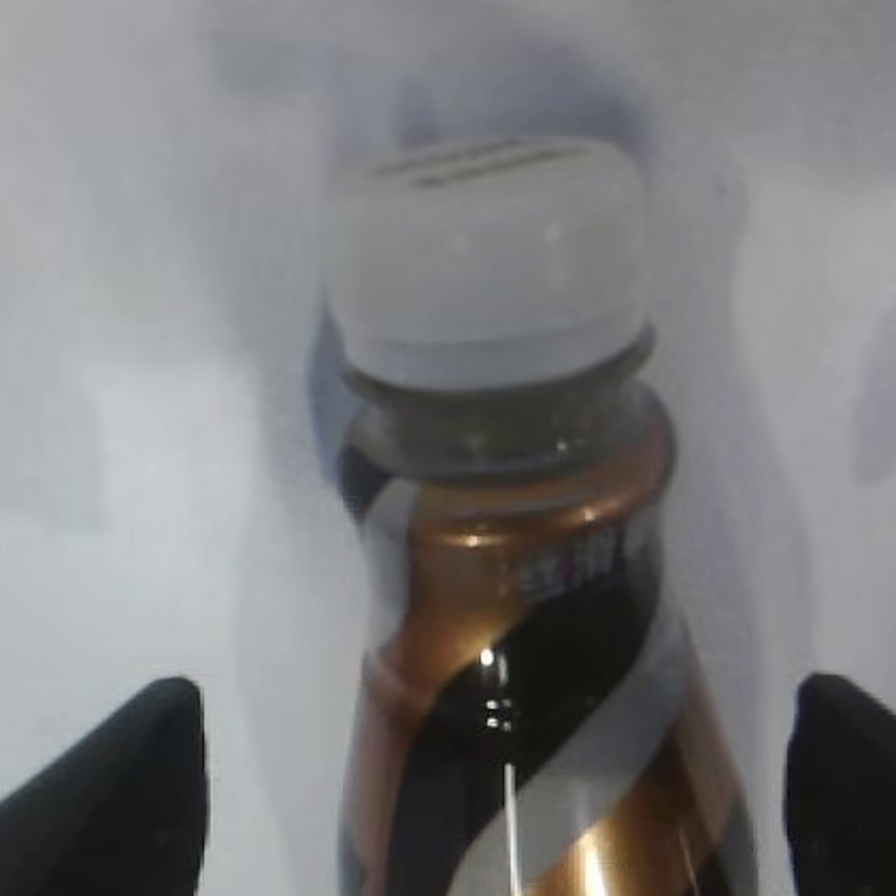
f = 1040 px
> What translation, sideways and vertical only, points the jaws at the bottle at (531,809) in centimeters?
right: 0.3, then down: 0.1
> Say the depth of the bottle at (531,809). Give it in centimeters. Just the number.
11.3
